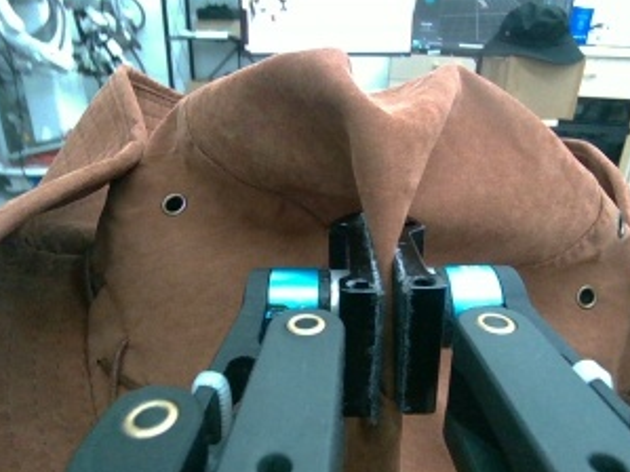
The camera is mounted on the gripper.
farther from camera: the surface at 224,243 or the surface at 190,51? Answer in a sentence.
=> Of the surface at 224,243 and the surface at 190,51, the one with the larger depth is the surface at 190,51.
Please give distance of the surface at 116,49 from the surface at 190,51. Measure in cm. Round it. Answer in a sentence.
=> The surface at 116,49 and the surface at 190,51 sit about 60 cm from each other.
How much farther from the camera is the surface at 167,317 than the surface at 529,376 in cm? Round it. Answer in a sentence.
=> The difference in camera distance, the surface at 167,317 minus the surface at 529,376, is 11 cm.
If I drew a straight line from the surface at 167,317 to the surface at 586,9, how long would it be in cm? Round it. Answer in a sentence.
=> The estimated distance from the surface at 586,9 to the surface at 167,317 is 279 cm.
